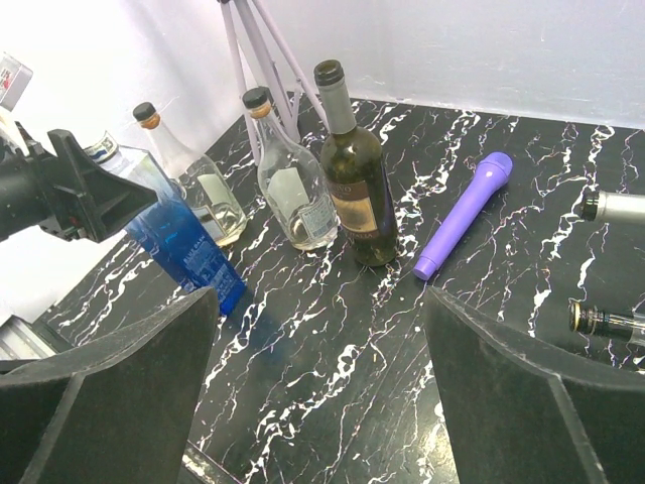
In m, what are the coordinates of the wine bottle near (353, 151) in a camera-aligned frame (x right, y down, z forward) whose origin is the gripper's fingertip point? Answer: 0.034, -0.122, 0.279
